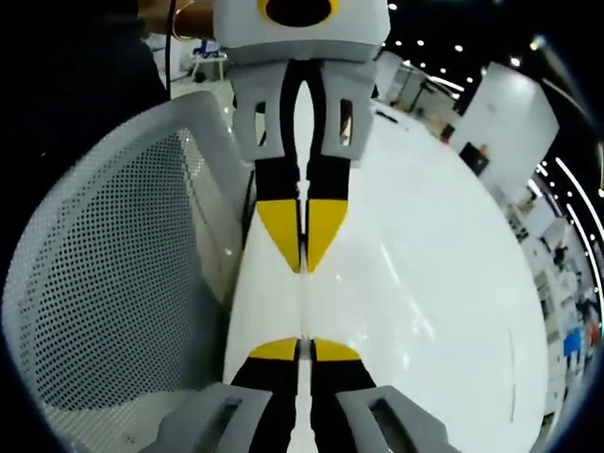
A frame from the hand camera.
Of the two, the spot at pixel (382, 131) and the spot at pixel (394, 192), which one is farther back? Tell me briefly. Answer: The spot at pixel (382, 131), by depth.
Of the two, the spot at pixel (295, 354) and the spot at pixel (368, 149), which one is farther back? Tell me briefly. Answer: The spot at pixel (368, 149), by depth.
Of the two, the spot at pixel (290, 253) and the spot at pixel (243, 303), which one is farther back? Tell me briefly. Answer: The spot at pixel (243, 303), by depth.
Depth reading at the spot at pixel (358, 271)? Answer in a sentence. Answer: The spot at pixel (358, 271) sits about 0.253 m away.
